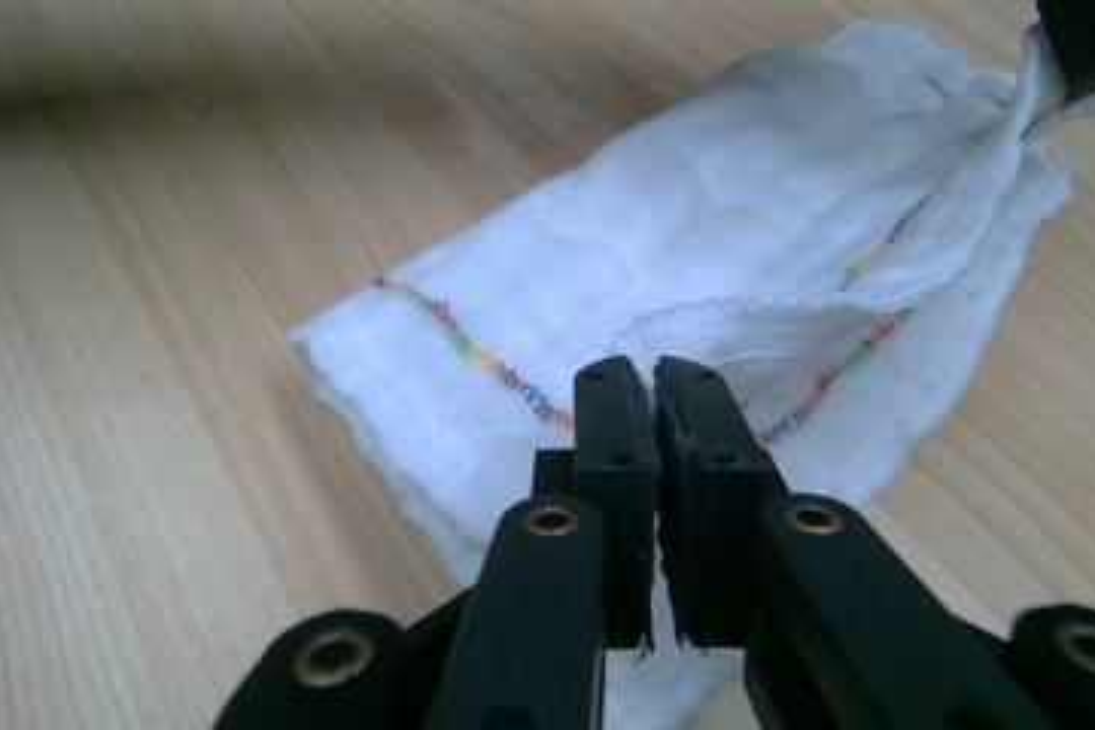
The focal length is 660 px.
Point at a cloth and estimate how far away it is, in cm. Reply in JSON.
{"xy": [780, 238], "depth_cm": 20.9}
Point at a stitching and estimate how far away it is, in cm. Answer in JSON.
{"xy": [476, 357], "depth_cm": 17.5}
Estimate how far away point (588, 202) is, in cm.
20.6
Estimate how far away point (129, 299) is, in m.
0.178
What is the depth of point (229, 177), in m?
0.206
